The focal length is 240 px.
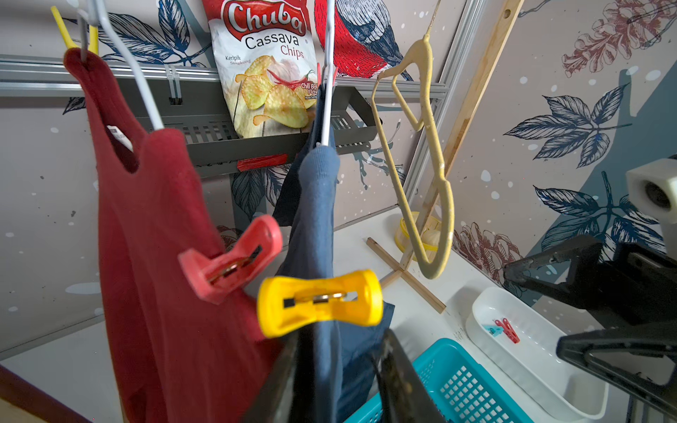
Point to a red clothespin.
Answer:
[230,260]

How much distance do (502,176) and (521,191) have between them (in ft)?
0.208

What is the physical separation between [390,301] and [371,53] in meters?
0.576

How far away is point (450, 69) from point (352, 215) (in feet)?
1.732

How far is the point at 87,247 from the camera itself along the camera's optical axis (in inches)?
16.91

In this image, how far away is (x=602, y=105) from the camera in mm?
513

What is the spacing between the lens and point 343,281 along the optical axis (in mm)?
73

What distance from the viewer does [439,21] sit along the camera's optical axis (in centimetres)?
63.6

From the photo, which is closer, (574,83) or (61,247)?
(61,247)

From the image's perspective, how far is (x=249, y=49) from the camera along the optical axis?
1.164 feet

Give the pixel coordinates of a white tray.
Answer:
(531, 366)

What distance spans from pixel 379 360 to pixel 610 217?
76.9 centimetres

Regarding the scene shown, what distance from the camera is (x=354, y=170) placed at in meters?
0.775

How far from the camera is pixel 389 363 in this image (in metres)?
0.074

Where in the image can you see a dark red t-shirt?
[154, 238]

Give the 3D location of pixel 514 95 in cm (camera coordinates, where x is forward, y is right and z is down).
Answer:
(63.1, 47.2, -27.7)

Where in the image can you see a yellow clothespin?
(318, 302)

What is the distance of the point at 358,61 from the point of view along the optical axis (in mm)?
571

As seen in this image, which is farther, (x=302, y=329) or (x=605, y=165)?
(x=605, y=165)

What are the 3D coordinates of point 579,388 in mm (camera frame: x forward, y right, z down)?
(490, 502, 352)

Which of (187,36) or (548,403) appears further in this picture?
(548,403)
